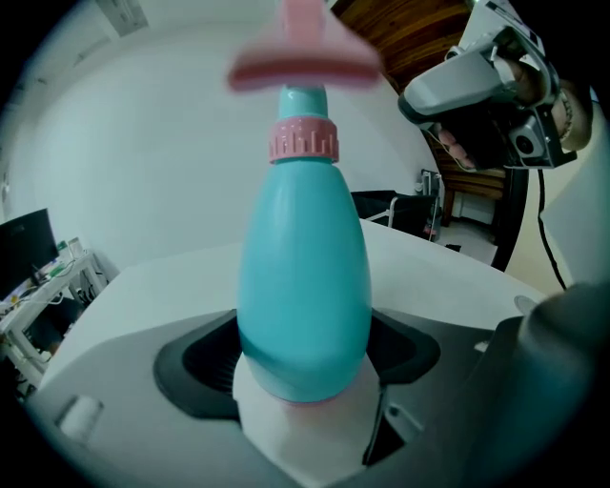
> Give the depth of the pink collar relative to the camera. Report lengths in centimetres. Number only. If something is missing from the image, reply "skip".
5
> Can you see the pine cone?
no
